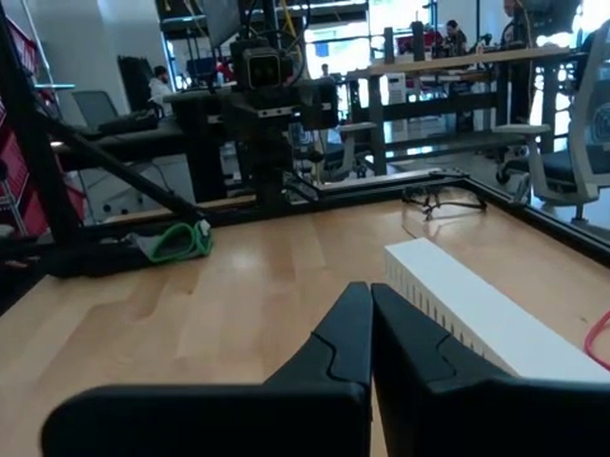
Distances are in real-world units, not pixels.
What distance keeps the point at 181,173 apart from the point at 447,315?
106.1 centimetres

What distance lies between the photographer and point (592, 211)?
2494mm

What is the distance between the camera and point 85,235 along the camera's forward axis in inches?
28.28

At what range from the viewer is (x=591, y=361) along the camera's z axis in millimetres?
250

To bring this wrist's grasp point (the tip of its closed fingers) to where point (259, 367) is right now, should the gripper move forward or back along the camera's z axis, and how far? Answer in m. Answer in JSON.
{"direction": "forward", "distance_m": 0.268}

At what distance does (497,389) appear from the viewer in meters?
0.038

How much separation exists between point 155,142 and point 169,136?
4.5 centimetres

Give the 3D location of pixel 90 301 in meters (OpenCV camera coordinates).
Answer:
(-0.270, 0.093, 0.541)

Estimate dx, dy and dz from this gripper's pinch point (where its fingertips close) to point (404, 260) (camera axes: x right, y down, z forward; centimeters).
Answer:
(8.5, 1.4, 31.1)

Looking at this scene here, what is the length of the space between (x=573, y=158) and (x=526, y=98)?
1.295 metres

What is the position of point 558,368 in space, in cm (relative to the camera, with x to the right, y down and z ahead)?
(15.8, 8.7, 24.8)

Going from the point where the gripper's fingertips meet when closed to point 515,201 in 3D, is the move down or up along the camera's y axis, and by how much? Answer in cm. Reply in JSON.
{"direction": "up", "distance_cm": 6.1}

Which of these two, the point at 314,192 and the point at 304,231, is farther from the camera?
the point at 314,192

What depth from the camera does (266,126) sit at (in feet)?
1.885

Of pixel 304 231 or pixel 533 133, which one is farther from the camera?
pixel 533 133

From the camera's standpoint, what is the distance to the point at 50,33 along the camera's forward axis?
3.585 m

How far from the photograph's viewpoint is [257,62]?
0.567 m

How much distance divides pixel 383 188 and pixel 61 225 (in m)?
0.559

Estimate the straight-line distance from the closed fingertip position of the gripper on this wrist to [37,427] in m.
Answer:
0.360

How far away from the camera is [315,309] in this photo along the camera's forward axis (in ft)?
1.487

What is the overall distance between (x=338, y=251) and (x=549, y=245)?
276mm

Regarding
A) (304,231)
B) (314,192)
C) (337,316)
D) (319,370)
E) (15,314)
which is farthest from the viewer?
(314,192)

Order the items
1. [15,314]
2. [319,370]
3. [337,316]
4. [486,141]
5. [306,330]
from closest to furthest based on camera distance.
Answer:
1. [319,370]
2. [337,316]
3. [306,330]
4. [15,314]
5. [486,141]

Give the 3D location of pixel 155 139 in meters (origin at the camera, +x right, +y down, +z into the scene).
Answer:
(-0.366, -0.220, 1.050)

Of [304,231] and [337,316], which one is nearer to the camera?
[337,316]

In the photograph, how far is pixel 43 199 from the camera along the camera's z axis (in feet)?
2.256

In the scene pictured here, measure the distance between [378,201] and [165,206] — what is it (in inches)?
14.86
